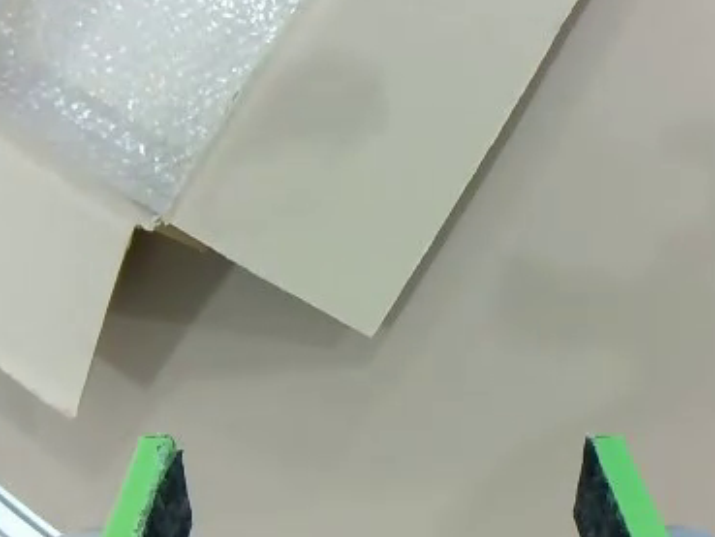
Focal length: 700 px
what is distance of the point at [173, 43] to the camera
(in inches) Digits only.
15.8

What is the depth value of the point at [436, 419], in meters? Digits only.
0.383

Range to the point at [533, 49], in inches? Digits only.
14.4

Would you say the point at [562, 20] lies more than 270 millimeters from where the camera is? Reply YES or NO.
YES

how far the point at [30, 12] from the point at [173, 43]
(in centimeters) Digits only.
11.4

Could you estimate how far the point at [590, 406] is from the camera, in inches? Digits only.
14.9

